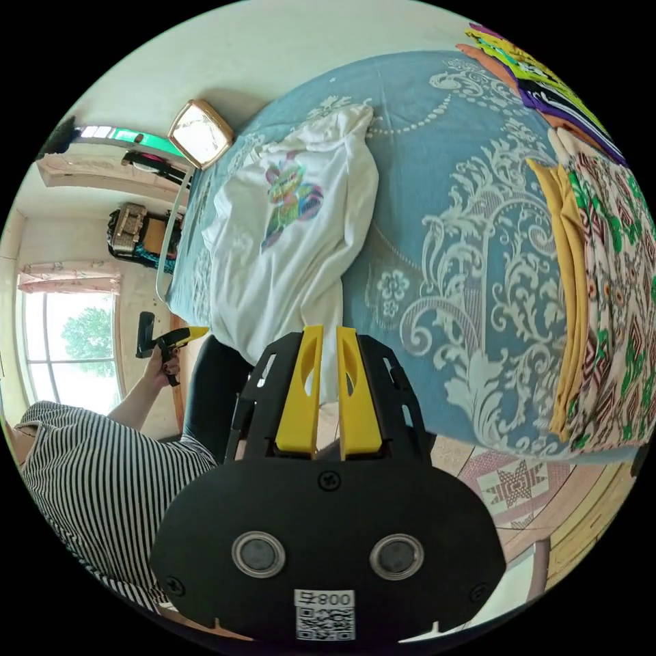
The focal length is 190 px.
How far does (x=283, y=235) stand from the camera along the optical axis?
33.7cm

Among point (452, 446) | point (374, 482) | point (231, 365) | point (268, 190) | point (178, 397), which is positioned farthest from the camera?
point (178, 397)

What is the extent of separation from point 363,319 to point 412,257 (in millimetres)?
100

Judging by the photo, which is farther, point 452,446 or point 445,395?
point 452,446

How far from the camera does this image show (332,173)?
0.900 ft

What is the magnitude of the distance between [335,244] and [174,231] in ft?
8.437

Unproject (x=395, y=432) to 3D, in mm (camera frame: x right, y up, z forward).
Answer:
(24, -36, 62)

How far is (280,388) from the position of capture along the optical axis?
77 millimetres

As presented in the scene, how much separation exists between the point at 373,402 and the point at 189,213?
129.0cm

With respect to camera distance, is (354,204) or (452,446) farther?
(452,446)

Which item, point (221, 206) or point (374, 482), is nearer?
point (374, 482)

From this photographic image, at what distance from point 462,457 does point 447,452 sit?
0.237 feet

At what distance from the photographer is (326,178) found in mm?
280

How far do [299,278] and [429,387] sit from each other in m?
0.249

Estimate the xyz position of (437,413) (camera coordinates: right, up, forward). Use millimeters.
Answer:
(124, -93, 190)

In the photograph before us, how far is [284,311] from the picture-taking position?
324 millimetres

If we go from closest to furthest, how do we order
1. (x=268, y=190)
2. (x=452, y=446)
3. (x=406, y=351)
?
(x=406, y=351) → (x=268, y=190) → (x=452, y=446)

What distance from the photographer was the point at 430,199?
0.636 ft

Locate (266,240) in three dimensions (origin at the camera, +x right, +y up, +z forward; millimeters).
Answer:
(-136, 196, 367)

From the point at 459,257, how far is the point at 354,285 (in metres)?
0.139

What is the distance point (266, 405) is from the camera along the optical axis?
0.230 feet

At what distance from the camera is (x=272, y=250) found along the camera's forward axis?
1.157 feet

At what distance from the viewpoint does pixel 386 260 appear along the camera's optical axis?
0.760 ft
